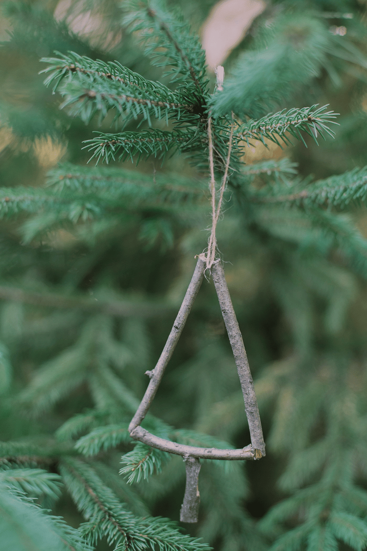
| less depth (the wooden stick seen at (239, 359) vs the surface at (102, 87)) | surface at (102, 87) |
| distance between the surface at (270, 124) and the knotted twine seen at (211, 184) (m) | 0.048 |
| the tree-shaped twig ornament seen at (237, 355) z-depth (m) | 0.238 |
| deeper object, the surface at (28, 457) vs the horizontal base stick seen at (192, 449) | surface at (28, 457) |
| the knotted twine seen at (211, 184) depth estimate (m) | 0.237 |
